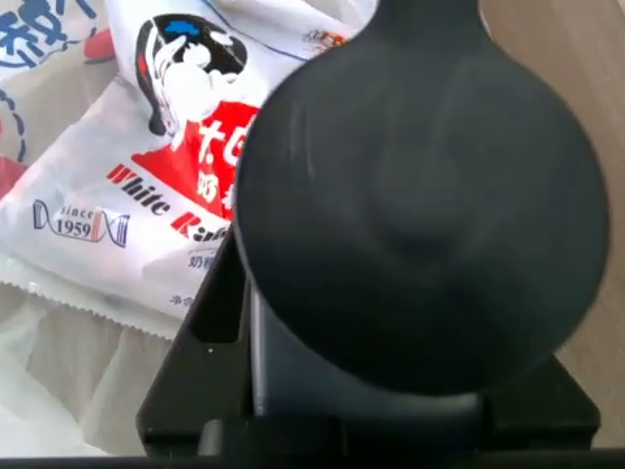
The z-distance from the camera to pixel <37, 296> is 19 cm.
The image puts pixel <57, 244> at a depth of 16 cm.
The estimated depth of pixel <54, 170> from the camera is 18 cm.
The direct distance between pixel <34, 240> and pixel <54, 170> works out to 3 cm.
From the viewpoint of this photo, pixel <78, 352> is 19 cm away.
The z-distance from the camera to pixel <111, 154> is 18 cm.
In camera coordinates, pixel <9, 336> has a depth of 18 cm.
